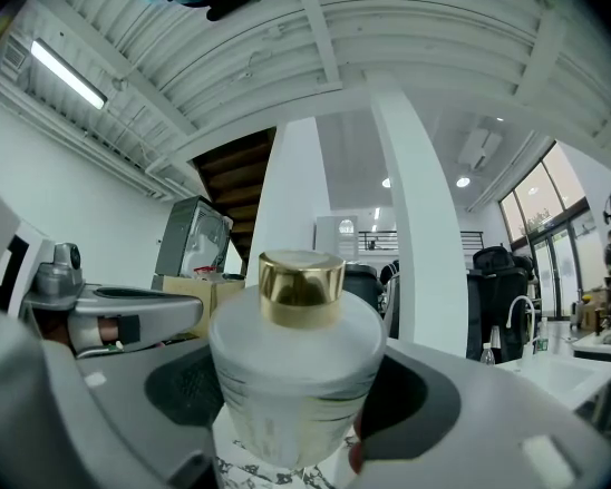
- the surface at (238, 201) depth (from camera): 2.3 metres
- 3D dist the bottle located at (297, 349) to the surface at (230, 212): 2.7 metres
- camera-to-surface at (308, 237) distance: 1.9 metres
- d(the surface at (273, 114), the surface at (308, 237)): 1.3 metres
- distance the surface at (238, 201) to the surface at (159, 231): 1.8 metres
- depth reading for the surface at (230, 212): 2.5 metres
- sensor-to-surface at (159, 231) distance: 2.6 metres
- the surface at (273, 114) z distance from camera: 1.3 metres
